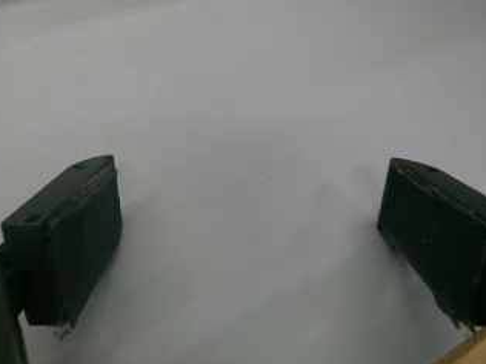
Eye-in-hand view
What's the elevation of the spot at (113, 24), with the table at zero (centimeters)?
0.0
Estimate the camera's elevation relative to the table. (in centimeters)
9.4
